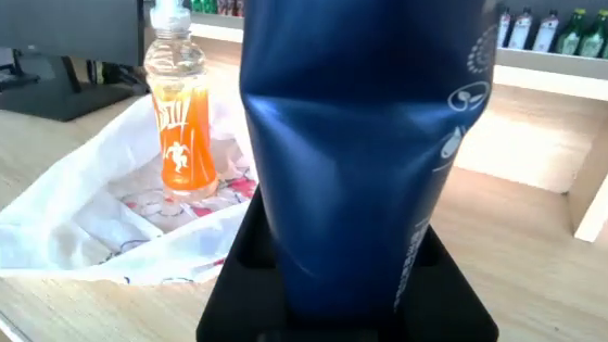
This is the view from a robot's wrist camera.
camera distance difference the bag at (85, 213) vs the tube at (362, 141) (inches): 13.8
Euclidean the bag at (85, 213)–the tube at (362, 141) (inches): 17.2
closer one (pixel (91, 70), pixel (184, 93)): pixel (184, 93)
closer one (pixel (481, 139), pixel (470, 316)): pixel (470, 316)
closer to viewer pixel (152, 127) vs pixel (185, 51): pixel (185, 51)
